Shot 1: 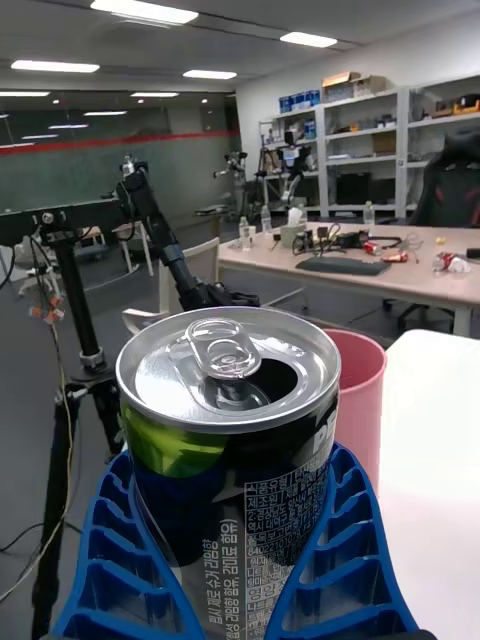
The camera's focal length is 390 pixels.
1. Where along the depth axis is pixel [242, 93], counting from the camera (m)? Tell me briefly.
I'd say 7.68 m.
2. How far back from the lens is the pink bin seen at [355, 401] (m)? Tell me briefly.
About 0.42 m.
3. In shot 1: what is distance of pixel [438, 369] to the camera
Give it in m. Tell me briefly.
Depth: 0.82 m.
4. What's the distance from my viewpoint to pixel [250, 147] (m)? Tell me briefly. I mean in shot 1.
It's roughly 7.99 m from the lens.
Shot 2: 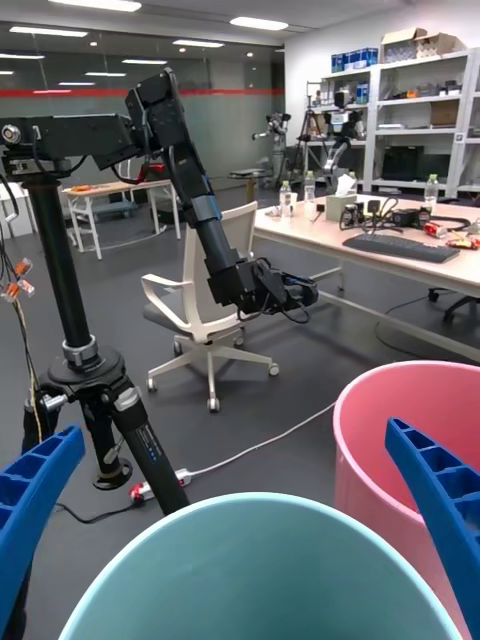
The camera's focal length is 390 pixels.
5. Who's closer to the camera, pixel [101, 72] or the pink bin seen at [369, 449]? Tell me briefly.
The pink bin seen at [369, 449] sits closer.
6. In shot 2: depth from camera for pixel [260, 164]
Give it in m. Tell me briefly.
That's 7.64 m.
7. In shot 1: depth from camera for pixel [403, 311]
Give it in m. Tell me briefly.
Its depth is about 3.09 m.
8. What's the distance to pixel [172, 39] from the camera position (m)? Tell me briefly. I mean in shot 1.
5.07 m from the camera.
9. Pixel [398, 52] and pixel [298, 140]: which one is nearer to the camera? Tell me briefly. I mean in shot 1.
Pixel [398, 52] is closest.
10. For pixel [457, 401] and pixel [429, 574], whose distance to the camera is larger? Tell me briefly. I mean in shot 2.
That would be pixel [457, 401].
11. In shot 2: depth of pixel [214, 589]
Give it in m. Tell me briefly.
Close to 0.23 m.
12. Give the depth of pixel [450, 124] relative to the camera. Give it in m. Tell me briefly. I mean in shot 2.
That's 5.76 m.
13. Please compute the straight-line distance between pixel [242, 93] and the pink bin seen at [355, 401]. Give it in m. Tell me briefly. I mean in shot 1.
Around 8.58 m.
